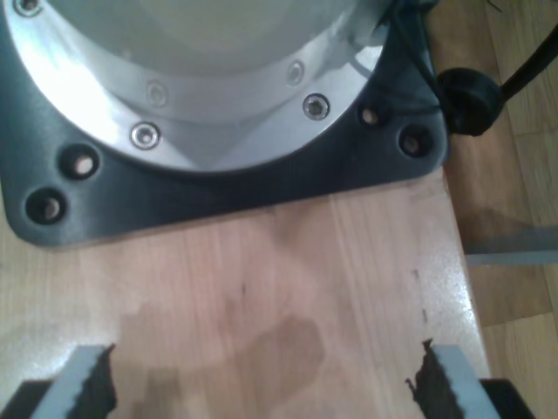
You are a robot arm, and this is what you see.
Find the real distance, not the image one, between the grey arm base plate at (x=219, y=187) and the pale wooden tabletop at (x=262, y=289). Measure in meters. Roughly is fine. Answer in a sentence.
The estimated distance from the pale wooden tabletop at (x=262, y=289) to the grey arm base plate at (x=219, y=187) is 0.04 m.
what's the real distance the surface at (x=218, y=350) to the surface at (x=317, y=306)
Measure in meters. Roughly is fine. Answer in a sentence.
The estimated distance from the surface at (x=317, y=306) to the surface at (x=218, y=350) is 0.04 m.
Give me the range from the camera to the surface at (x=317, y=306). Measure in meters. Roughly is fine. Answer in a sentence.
Along the camera's viewing axis, the surface at (x=317, y=306) is 0.18 m out.
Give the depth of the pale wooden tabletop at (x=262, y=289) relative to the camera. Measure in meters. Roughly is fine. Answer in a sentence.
Looking through the camera, the pale wooden tabletop at (x=262, y=289) is about 0.18 m away.
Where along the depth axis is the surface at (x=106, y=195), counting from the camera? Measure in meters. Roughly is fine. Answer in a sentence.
The surface at (x=106, y=195) lies at roughly 0.17 m from the camera.
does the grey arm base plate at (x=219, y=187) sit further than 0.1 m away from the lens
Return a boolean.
True
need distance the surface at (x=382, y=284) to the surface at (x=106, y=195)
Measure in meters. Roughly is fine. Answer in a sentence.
Taking depth into account, the surface at (x=382, y=284) and the surface at (x=106, y=195) are 0.10 m apart.
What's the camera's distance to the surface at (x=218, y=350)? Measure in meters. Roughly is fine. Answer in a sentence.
The surface at (x=218, y=350) lies at roughly 0.18 m from the camera.
